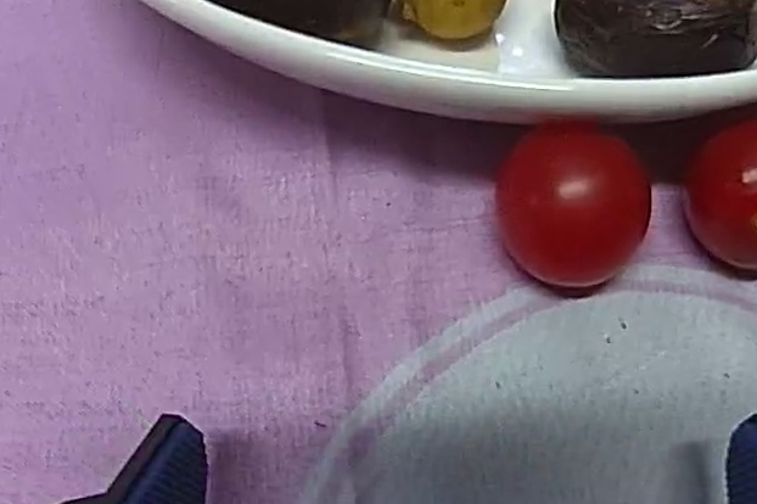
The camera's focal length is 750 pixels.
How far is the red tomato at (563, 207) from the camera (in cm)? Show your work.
Real size ≈ 2.8 cm
Endpoints: (497, 207), (650, 207)
Size in the image = 650 − 497 = 153 px
Distance from the camera = focal length × real size / size in the image = 750 × 2.8 / 153 = 13.7 cm
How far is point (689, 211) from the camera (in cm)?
14.7
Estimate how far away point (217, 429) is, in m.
0.127
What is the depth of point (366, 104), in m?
0.166
